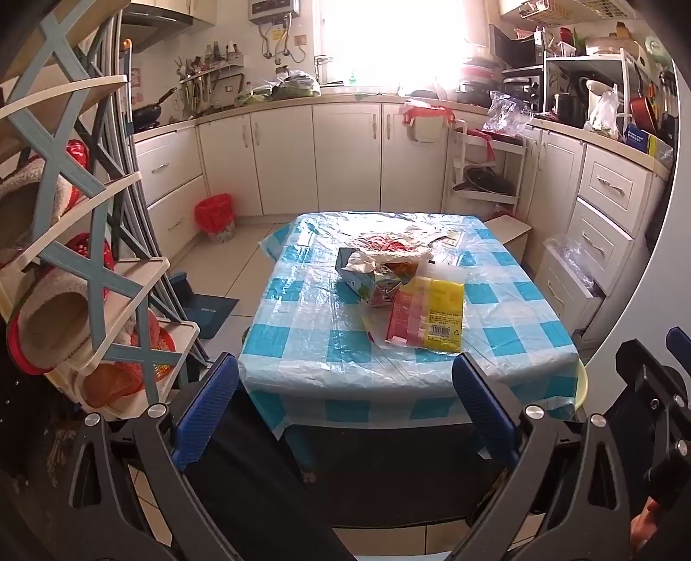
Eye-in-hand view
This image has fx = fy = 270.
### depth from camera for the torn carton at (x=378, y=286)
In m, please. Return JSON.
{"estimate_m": 0.36}

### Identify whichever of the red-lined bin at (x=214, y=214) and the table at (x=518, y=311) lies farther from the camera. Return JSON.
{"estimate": "red-lined bin"}

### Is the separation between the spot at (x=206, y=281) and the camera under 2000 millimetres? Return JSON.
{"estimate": true}

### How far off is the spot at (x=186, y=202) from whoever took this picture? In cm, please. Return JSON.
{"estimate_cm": 128}

